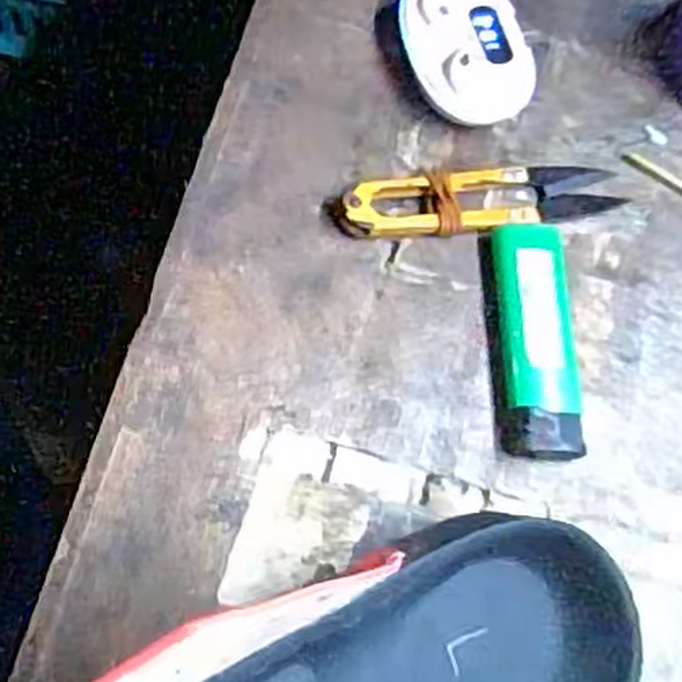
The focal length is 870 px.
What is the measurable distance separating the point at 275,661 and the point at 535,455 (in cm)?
11.4

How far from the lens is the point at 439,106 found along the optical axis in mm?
327

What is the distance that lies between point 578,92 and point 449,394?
13.2 cm

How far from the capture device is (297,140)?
1.051 ft

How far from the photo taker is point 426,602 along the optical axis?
23.3cm

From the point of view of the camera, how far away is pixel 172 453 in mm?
270

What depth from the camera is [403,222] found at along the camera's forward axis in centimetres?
31.0

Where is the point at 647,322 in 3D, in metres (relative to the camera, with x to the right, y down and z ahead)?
(0.102, -0.005, 0.322)

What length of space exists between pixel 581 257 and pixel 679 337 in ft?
0.140

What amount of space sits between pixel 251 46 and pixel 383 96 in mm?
53

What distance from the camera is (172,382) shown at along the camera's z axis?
27.8 cm

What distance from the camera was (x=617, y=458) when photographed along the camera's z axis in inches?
11.86

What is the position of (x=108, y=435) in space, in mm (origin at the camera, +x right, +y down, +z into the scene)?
(-75, 30, 267)

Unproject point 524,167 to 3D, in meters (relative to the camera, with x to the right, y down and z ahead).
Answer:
(0.062, -0.060, 0.331)

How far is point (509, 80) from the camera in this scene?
1.079ft

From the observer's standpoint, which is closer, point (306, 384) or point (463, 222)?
point (306, 384)

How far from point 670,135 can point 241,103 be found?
0.515ft

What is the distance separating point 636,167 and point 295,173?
124mm

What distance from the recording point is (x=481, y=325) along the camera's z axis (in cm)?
30.7
